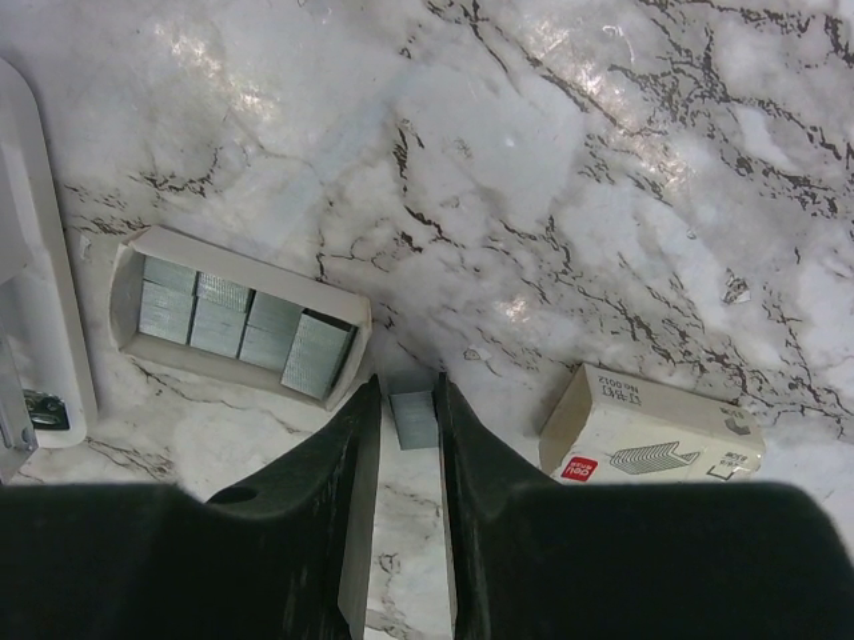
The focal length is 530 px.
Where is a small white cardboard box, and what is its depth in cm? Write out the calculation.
Position in the image: (654, 427)
Edge pixels: (545, 424), (757, 424)
Span in pixels = 757 − 545 = 212 px
True span ≈ 5.9 cm
Depth = focal length × true span ÷ span in pixels = 530 × 5.9 ÷ 212 = 14.8 cm
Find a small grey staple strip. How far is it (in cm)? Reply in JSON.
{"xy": [414, 419], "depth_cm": 15.2}
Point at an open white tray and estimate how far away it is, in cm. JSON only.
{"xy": [127, 267], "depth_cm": 11.7}
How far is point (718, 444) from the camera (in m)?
0.141
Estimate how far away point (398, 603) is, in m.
0.214
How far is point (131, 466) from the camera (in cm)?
16.8
